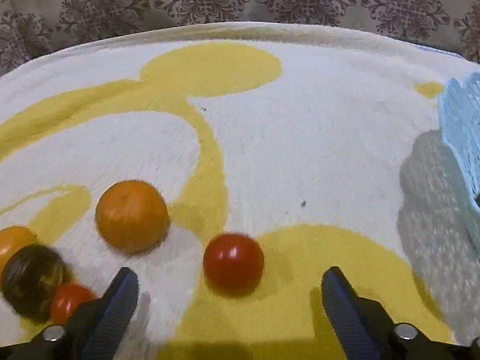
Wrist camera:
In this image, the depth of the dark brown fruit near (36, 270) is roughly 12cm.
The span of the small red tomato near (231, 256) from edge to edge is 3cm.
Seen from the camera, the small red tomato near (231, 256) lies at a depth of 13cm.
